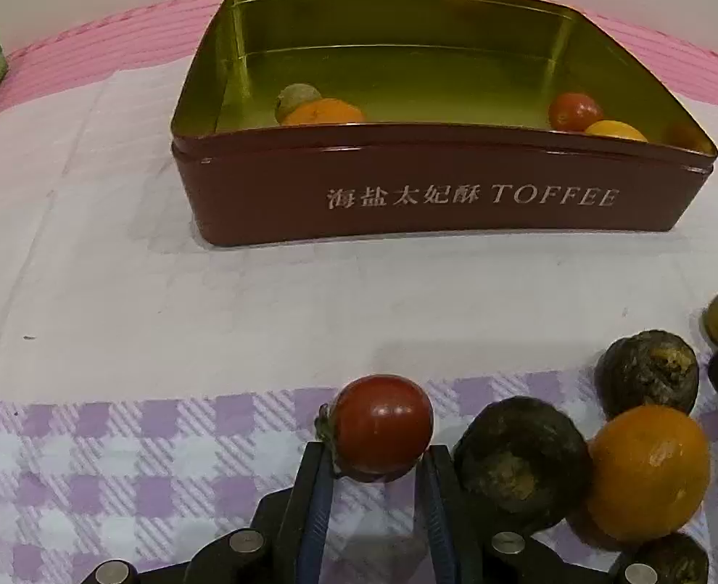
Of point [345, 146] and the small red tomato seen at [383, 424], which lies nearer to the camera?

The small red tomato seen at [383, 424].

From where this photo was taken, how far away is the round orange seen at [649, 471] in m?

0.091 m.

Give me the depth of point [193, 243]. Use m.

0.171 m.

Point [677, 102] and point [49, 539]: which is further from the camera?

Point [677, 102].

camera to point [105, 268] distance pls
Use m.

0.164 m.

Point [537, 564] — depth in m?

0.064 m.

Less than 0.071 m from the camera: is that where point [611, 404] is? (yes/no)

No.

